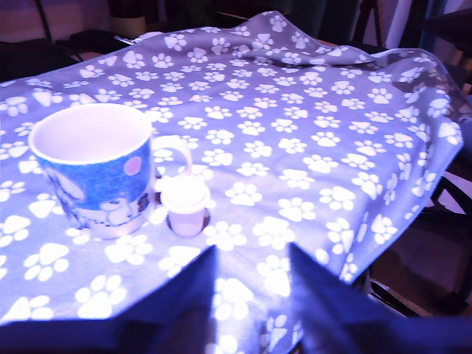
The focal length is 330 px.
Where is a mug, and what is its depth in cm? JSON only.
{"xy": [92, 149], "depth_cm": 28.8}
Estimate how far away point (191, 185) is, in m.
0.257
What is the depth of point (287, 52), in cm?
56.1
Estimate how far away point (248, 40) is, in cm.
59.2
